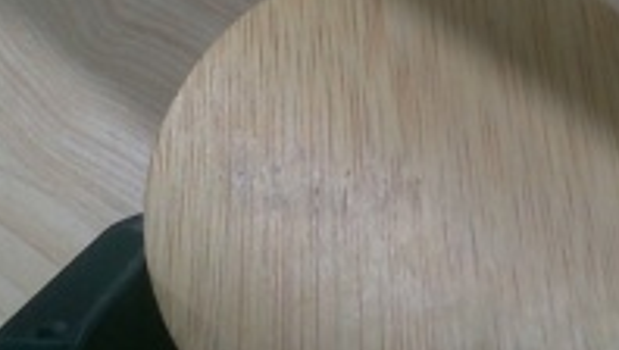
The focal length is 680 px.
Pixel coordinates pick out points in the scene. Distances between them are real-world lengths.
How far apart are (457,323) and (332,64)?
33 millimetres

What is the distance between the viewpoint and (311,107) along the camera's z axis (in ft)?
0.256

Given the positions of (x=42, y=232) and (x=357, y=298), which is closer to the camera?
(x=357, y=298)

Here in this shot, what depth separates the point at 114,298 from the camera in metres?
0.076

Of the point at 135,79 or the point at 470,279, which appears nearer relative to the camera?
the point at 470,279

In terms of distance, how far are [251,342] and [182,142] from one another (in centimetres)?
2.5

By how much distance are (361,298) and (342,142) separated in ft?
0.058

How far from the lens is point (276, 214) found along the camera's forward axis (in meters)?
0.073

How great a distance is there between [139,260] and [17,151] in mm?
126

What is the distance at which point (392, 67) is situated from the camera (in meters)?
0.079

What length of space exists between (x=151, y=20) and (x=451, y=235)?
0.155m

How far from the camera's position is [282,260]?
0.071 meters

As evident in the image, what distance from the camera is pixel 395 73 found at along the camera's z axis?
0.078 meters

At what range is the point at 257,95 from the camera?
0.080 meters

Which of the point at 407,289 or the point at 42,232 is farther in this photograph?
the point at 42,232

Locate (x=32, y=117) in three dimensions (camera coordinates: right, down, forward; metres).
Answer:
(-0.075, -0.016, 0.197)

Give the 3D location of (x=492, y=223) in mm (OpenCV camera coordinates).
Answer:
(19, 5, 69)

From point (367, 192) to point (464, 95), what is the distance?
0.63 inches

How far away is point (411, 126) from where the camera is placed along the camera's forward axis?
0.247 ft

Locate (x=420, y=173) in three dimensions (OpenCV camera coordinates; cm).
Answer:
(1.2, 0.0, 7.3)

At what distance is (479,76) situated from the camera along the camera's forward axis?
0.077 m
